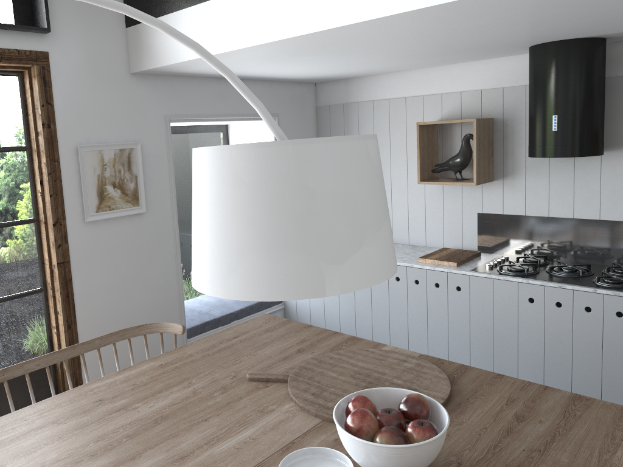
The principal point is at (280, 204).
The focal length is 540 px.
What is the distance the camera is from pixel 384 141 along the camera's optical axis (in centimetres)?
445

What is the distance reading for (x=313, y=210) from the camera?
0.97m

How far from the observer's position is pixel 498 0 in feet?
6.60

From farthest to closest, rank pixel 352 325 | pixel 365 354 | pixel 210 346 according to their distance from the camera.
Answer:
pixel 352 325, pixel 210 346, pixel 365 354

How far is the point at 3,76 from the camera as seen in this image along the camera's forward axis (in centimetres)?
308

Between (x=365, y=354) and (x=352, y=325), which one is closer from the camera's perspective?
(x=365, y=354)

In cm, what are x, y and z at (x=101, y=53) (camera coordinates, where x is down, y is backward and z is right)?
(-94, -335, -112)

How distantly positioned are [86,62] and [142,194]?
89cm

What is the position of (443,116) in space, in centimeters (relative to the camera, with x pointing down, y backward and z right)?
(-67, -407, 123)

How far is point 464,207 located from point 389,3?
89.3 inches

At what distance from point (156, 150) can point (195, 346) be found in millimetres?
1635

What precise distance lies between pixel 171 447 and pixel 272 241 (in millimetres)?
1035

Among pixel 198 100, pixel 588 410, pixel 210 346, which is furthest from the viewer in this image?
pixel 198 100

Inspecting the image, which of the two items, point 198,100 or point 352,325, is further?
point 352,325

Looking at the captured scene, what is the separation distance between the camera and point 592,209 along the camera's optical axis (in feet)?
11.4

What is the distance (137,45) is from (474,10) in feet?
6.91

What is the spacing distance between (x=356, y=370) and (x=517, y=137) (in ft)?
7.83

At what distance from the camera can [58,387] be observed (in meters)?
3.38

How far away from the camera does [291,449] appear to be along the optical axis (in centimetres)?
163

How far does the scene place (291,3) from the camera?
8.23ft

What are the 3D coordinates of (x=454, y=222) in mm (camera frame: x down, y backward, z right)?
(135, -4119, 1336)

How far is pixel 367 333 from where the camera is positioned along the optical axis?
4116 mm
